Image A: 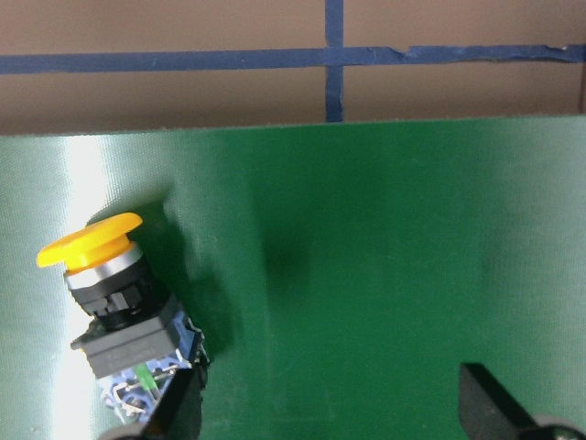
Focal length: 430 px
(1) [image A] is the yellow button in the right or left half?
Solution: left
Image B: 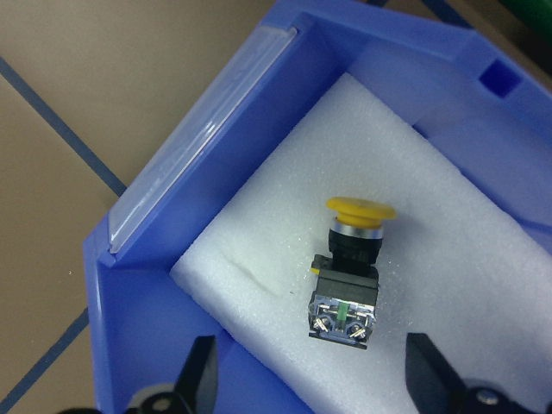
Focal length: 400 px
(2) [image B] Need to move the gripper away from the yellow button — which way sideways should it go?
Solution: left
